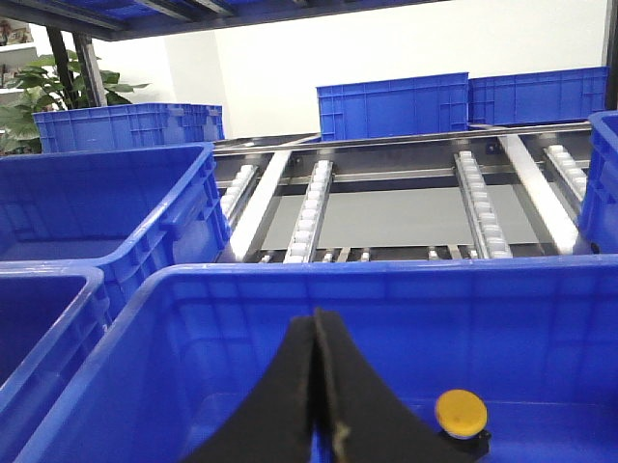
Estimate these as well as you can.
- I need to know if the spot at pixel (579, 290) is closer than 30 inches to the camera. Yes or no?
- yes
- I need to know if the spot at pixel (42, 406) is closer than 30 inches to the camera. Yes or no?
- yes
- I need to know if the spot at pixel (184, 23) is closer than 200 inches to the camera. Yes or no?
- yes
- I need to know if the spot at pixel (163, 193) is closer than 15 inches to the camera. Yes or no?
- no
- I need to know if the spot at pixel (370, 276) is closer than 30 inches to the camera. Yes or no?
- yes
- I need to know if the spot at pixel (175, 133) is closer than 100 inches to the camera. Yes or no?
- yes
